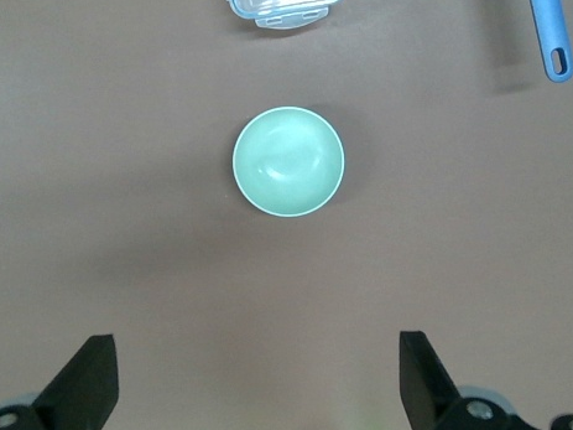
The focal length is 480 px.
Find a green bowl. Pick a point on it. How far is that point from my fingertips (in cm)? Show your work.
Where the fingertips would meet: pixel (258, 341), depth: about 16.4 cm
Green bowl: pixel (288, 157), depth: about 60.7 cm
Ahead = object depth - fingertip depth = 60.7 - 16.4 = 44.3 cm
Right of the fingertips: about 0.9 cm
Down from the fingertips: about -7.1 cm
Straight-line distance = sqrt(ahead^2 + right^2 + down^2) = sqrt(44.3^2 + 0.9^2 + (-7.1)^2) = 44.9 cm
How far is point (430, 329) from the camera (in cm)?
65.0
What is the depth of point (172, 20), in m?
0.590
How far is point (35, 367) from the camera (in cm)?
66.7
